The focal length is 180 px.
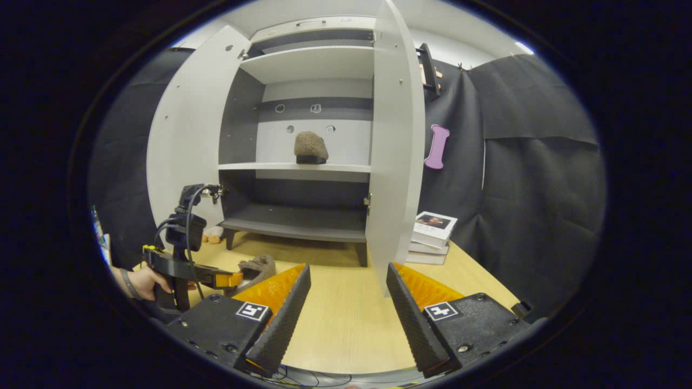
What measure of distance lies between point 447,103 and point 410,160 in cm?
135.3

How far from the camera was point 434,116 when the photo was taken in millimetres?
1062

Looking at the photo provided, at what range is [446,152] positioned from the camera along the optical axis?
1122 mm

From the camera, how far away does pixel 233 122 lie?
19.69 inches

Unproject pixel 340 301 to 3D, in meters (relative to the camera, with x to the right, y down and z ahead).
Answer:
(-0.020, 0.358, 0.447)

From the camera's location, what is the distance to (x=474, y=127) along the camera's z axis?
1.053 m

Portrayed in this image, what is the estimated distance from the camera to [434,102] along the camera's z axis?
1.041 m

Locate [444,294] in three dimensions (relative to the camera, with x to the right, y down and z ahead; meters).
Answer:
(0.067, 0.074, 0.088)

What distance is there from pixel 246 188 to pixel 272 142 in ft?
0.890

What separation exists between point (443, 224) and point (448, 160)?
61.9 cm

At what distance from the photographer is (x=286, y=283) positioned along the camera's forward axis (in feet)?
0.381

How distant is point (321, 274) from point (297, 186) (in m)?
0.472

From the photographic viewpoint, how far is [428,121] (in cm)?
106.8

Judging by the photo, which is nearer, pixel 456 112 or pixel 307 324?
pixel 307 324

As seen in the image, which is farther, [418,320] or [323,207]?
[323,207]

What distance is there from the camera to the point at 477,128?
104.4 cm

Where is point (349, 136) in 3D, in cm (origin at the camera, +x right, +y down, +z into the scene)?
(1.0, -31.9, 74.1)

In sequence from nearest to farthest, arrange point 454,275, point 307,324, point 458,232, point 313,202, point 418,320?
point 418,320, point 307,324, point 454,275, point 313,202, point 458,232

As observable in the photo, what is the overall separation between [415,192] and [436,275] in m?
0.589

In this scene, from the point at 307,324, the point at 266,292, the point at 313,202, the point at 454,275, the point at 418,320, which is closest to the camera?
the point at 418,320

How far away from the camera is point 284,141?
2.400 ft

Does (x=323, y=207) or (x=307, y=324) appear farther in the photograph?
(x=323, y=207)

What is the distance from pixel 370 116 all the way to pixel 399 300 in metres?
0.802
